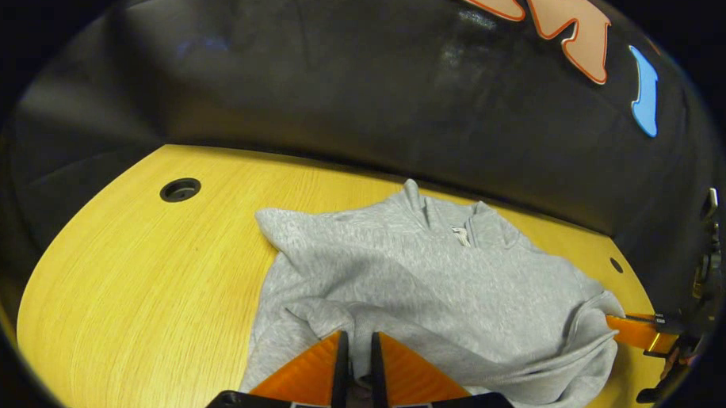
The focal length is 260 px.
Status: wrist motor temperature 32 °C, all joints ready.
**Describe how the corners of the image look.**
The corners are darkened by a rounded black vignette from the wide-angle lens.

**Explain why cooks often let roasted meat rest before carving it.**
Resting helps the meat hold on to more of its juices when it is cut.

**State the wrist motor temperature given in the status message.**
32 °C

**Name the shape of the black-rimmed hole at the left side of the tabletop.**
Round, seen as an oval

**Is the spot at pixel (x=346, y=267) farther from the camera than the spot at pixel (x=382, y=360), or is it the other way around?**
The spot at pixel (x=346, y=267)

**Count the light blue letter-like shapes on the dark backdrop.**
One

